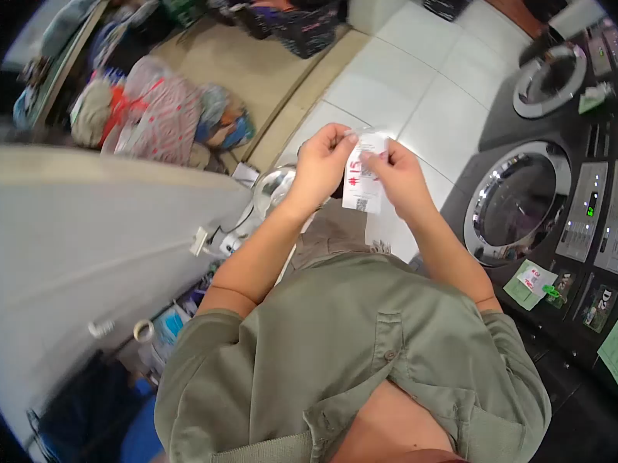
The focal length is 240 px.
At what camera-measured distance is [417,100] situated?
1.082 meters

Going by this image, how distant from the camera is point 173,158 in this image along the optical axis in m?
0.807

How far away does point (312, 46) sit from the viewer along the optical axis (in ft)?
3.228

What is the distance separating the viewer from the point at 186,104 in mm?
742

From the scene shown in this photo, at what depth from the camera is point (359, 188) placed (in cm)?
31.7

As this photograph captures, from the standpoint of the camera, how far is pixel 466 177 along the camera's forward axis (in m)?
1.005

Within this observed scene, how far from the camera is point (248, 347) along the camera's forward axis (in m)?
0.177

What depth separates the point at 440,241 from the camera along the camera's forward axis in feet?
0.843

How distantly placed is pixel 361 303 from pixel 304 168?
0.167 metres

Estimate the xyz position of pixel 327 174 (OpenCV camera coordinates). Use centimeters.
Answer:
(2.1, -6.9, 28.0)

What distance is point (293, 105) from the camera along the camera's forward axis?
114.1 centimetres

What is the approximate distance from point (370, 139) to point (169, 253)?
866mm

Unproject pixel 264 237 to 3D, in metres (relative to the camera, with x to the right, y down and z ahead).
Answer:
(-0.057, 0.007, 0.298)

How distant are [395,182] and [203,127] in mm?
981

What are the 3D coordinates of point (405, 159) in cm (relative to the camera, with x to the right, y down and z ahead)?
(11.7, -8.9, 26.4)
